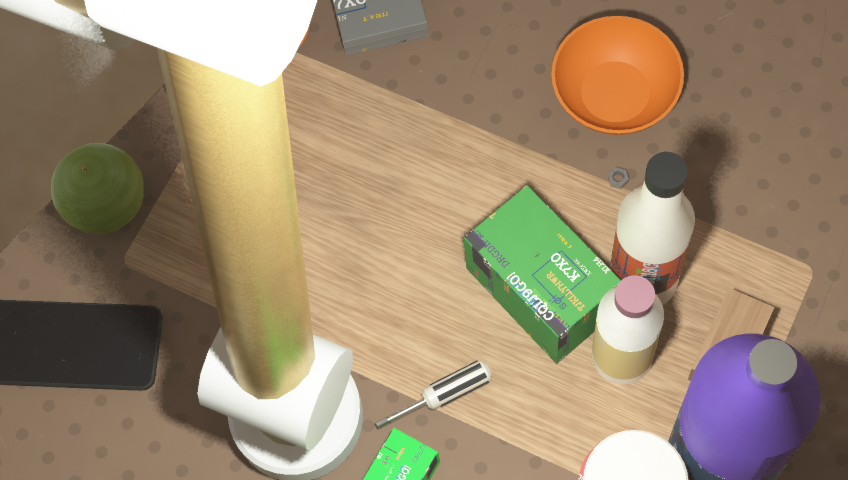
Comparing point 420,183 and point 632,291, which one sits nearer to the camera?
point 632,291

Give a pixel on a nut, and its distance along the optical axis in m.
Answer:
(620, 173), 1.350 m

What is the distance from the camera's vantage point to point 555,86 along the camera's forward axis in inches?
53.03

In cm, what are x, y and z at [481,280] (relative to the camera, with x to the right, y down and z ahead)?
(5.0, 3.5, 131.3)

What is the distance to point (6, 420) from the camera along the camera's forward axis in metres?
1.307

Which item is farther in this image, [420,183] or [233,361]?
[420,183]

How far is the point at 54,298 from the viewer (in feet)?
4.412

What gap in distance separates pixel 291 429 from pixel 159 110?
404 millimetres

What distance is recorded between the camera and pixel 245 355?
107.5 cm

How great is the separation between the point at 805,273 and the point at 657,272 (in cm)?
17.0

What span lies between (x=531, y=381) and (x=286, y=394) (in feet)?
0.828

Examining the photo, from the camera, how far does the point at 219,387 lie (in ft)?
3.753

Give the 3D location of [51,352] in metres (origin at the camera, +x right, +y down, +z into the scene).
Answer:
(-0.324, 0.098, 1.318)

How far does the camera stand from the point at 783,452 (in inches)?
40.21

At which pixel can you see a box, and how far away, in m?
(539,272), 1.244 m

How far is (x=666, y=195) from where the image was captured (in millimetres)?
1109

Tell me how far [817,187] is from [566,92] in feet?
0.780

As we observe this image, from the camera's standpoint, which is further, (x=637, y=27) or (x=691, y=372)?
(x=637, y=27)

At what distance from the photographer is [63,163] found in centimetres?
131.8
